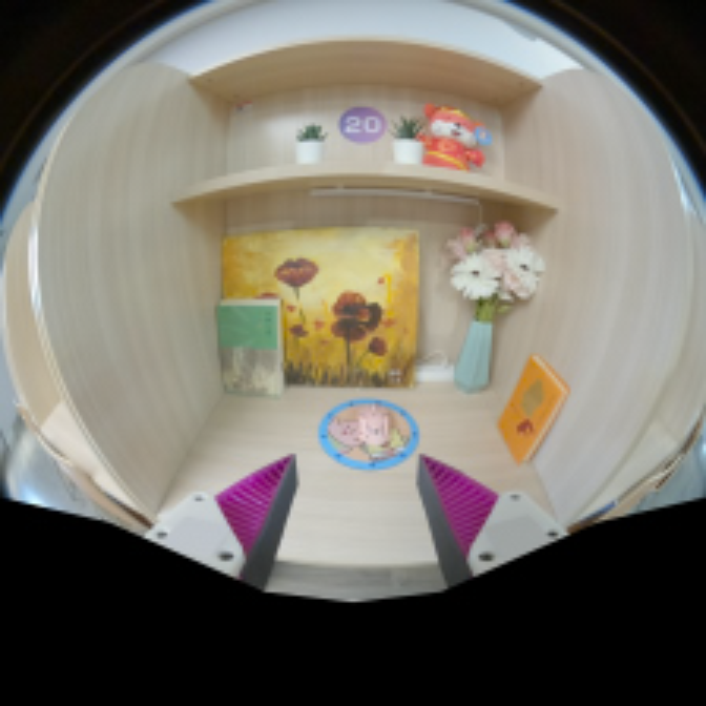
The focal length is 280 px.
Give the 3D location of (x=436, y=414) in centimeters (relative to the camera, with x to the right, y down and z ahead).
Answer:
(19.6, 14.8, 62.3)

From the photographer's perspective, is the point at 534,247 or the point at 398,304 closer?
the point at 534,247

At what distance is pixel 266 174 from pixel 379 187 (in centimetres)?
28.7

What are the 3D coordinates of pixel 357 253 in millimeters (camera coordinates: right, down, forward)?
(10, -229, 614)

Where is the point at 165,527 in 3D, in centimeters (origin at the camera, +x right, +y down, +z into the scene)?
(-6.8, 6.3, 6.4)

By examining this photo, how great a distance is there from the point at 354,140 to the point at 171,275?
516 millimetres

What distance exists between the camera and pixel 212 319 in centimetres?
62.7

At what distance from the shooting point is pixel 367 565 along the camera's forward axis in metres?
0.319

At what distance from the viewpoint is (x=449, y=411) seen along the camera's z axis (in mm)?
629

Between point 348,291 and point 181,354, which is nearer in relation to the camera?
point 181,354

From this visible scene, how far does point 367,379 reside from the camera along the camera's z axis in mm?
703

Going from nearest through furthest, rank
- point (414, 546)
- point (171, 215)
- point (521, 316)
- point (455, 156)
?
point (414, 546) < point (171, 215) < point (455, 156) < point (521, 316)

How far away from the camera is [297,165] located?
356 mm

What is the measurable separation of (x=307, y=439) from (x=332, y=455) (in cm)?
7.2

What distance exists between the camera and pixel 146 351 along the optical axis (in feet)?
1.254

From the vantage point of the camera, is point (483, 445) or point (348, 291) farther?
point (348, 291)

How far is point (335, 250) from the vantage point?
0.616m

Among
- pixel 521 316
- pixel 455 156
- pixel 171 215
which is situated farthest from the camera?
pixel 521 316

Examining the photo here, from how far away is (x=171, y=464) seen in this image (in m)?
0.434

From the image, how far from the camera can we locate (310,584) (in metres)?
0.807

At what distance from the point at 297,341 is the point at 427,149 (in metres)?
0.558

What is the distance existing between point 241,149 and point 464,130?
1.812ft

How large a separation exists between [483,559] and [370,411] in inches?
20.66
